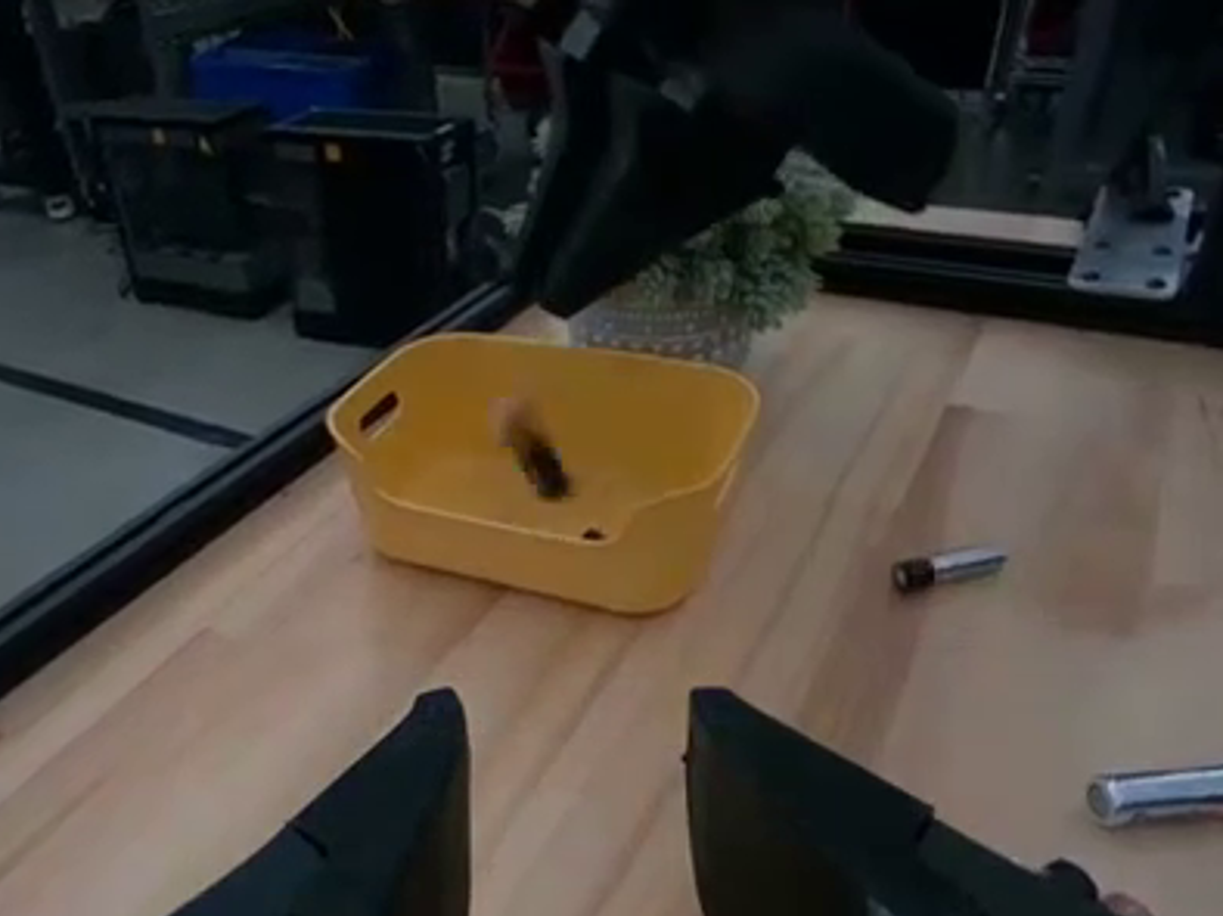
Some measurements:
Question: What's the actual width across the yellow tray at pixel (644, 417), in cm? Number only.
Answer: 15.7

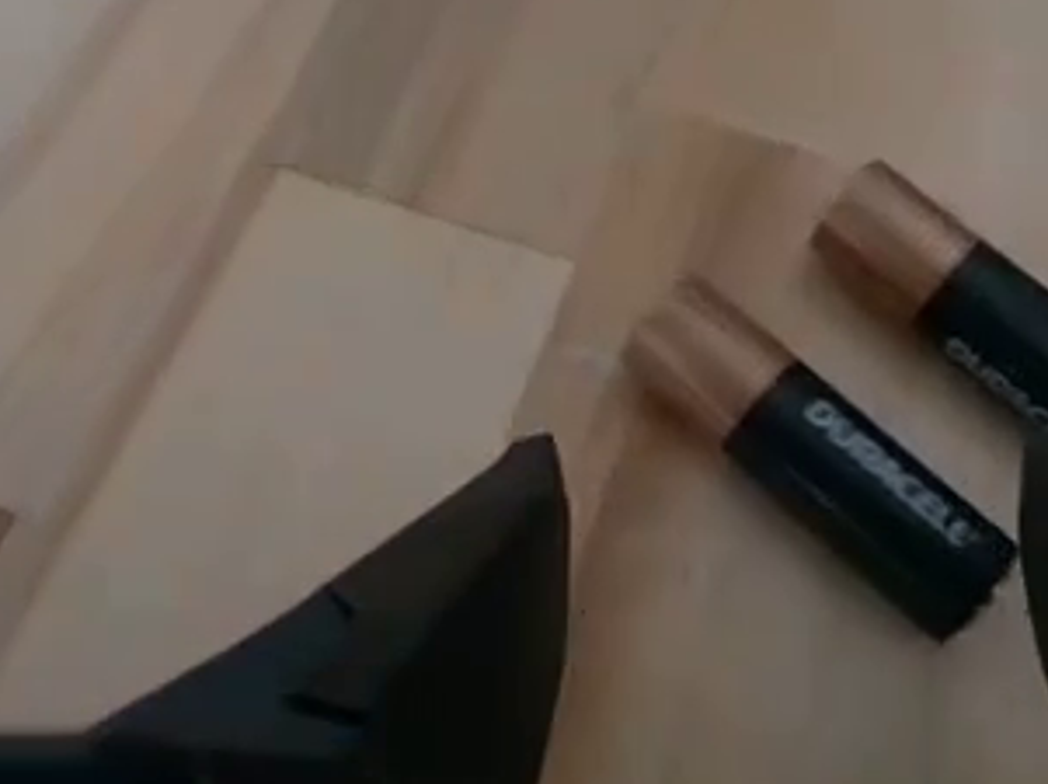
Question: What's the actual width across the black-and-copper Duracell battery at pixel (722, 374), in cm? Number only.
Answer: 1.3

